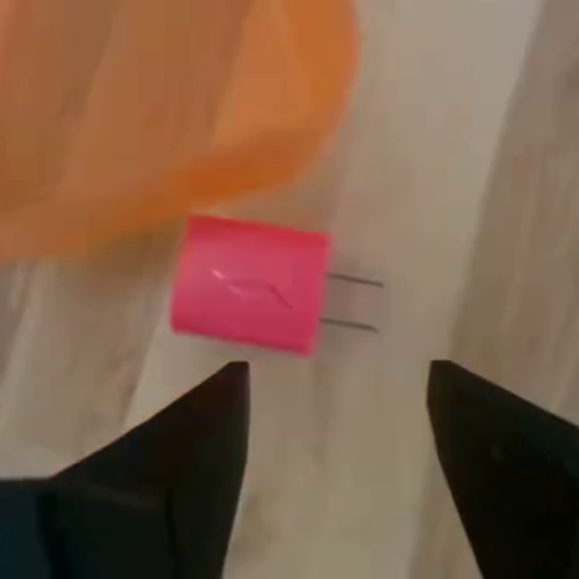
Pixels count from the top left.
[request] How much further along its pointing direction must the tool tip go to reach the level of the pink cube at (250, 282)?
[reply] 2.9 centimetres
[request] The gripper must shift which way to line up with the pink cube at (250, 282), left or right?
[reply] left
